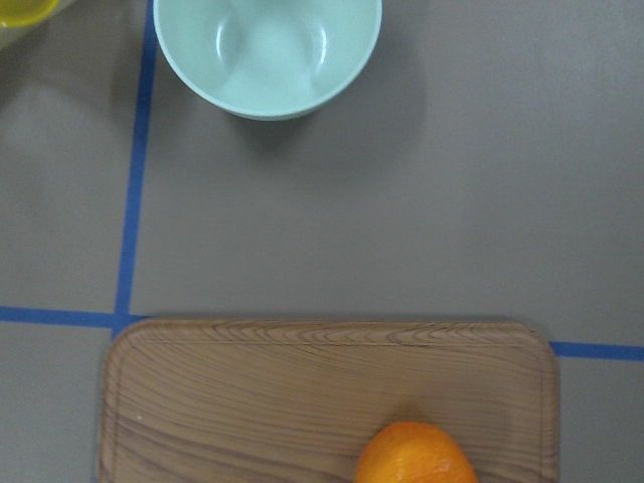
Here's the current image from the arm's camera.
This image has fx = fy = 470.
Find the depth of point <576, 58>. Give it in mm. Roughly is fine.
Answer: It's about 287 millimeters away.
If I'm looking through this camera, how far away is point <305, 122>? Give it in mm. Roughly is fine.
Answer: Maybe 288 millimeters.
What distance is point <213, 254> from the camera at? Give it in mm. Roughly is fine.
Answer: Looks like 283 millimeters.
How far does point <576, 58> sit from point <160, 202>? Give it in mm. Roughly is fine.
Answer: Just about 271 millimeters.
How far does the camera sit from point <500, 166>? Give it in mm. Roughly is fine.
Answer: 287 millimeters.
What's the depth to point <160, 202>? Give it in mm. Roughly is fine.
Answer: It's 287 millimeters away.
